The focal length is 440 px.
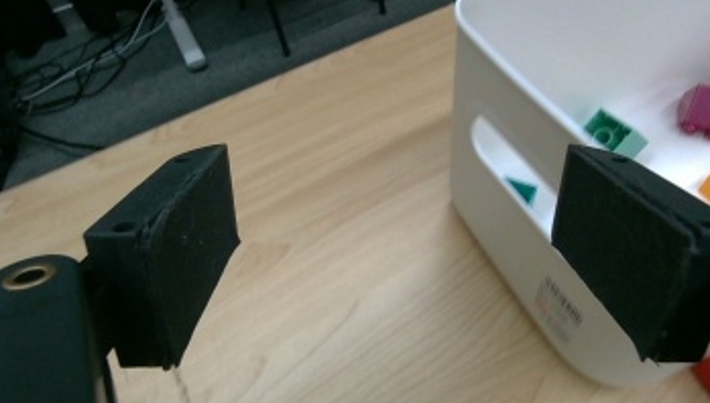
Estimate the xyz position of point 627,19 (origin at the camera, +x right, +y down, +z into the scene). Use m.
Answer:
(0.176, -0.118, 0.274)

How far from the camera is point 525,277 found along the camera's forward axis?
0.764 ft

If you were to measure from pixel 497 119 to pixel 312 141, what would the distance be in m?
0.205

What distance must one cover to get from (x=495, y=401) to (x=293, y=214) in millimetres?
179

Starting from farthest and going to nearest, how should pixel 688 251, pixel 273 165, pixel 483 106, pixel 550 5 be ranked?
pixel 273 165 > pixel 550 5 > pixel 483 106 > pixel 688 251

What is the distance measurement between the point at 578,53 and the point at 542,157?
0.152 metres

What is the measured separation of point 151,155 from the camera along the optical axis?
1.254 ft

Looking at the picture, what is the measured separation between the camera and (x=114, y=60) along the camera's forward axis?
178.0cm

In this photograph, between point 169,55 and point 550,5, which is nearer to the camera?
point 550,5

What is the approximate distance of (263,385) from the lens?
0.253m

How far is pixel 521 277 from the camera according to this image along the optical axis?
237 millimetres

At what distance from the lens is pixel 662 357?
71mm

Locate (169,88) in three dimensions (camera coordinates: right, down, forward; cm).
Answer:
(-67.8, -41.5, 162.7)

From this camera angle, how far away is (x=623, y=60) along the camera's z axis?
0.302 m

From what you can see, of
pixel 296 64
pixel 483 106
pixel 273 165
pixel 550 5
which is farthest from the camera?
pixel 296 64

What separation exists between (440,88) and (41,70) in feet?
6.442

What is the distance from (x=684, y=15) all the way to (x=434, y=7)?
160.5 centimetres

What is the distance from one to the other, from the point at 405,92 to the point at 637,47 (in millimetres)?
183

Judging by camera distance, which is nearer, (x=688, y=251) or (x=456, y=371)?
(x=688, y=251)

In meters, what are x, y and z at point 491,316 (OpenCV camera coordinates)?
(0.081, 0.069, 0.263)

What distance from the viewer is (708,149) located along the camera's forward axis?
1.032 feet

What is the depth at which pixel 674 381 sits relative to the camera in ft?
0.753
